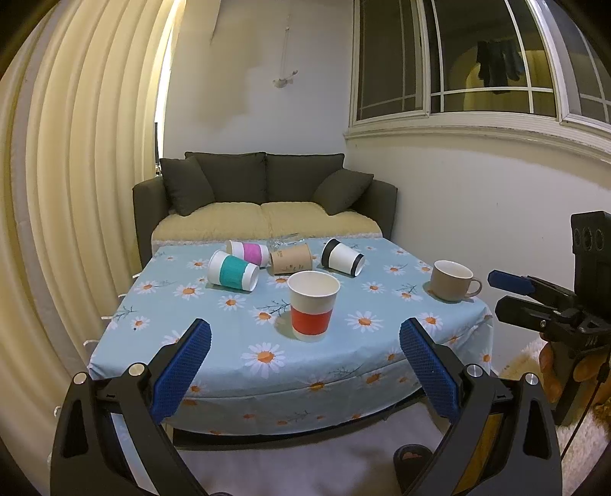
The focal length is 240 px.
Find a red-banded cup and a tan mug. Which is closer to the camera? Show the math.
Red-banded cup: at (312, 290), depth ≈ 32.9 cm
Tan mug: at (450, 277), depth ≈ 42.9 cm
Depths: 32.9 < 42.9
Closer to the camera: red-banded cup
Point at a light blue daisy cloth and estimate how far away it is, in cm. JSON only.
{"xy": [259, 381], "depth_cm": 28.6}
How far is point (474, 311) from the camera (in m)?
0.423
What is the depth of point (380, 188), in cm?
120.0
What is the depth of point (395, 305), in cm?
44.6
